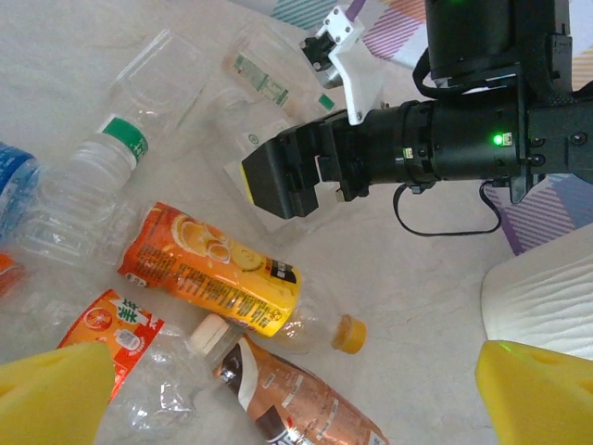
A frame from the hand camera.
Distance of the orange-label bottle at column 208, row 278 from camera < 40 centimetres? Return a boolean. true
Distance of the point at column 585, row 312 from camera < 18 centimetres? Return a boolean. false
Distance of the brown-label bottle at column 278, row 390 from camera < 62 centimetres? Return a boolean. true
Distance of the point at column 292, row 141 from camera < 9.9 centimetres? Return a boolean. false
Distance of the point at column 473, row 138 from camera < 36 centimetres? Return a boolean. true
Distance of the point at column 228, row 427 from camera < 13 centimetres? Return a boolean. false
